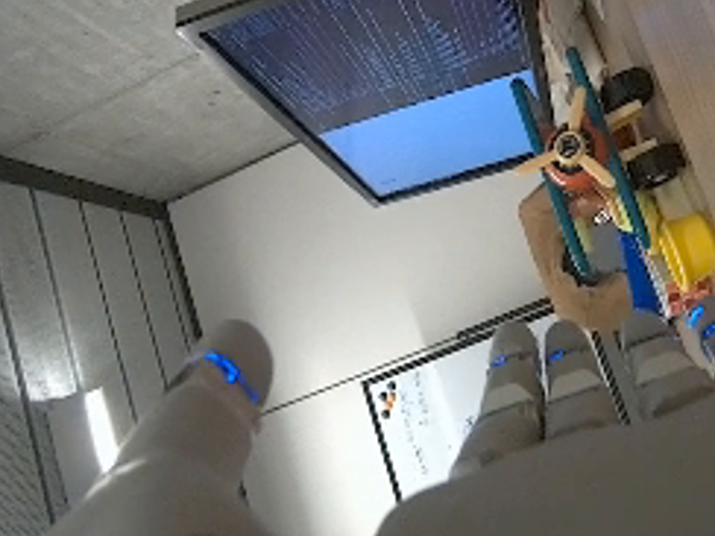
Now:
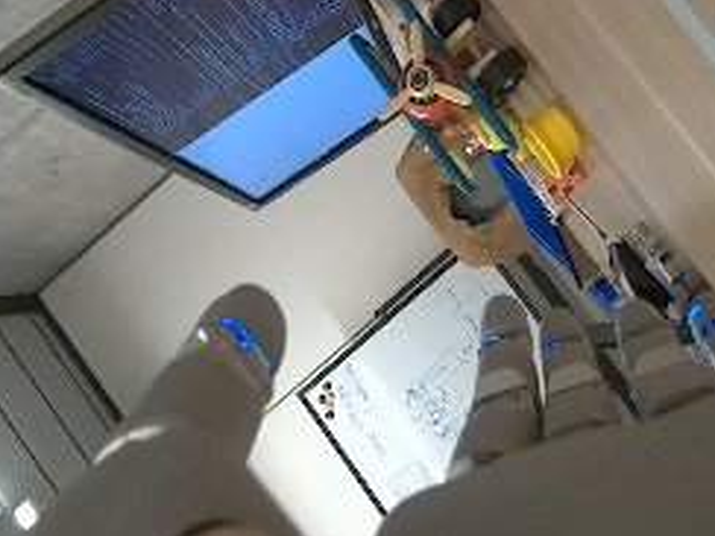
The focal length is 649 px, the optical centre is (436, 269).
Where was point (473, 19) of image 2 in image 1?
[642, 101]
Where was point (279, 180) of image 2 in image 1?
[405, 185]
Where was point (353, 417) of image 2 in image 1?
[406, 425]
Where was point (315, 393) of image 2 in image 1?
[378, 388]
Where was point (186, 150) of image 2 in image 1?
[328, 135]
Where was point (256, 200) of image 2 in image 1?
[378, 197]
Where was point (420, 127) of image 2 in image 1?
[553, 187]
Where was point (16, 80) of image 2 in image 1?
[193, 33]
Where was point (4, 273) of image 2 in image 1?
[144, 177]
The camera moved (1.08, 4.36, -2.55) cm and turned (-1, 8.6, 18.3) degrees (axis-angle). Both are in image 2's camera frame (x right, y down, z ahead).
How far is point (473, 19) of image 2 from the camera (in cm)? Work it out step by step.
Same point in image 1: (642, 101)
Lens distortion: small, but non-square pixels can throw off triangulation
Depth by eye ≈ 80.9 cm
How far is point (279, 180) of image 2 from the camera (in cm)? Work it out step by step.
Same point in image 1: (405, 185)
Lens distortion: small
With the camera's turn undone = (405, 185) rotated by (1, -8.6, -18.3) degrees = (280, 202)
Parallax in y = 202 − 180 = 22 px
Pixels from centre = 202 − 269 = -67 px
Depth = (focal length × move down − pixels from centre × move ahead) / parallax = (649 × 4.36 − (-67) × (-2.55)) / 22 = (2829.64 − 170.85) / 22 = 2658.79 / 22 = 120.9 cm
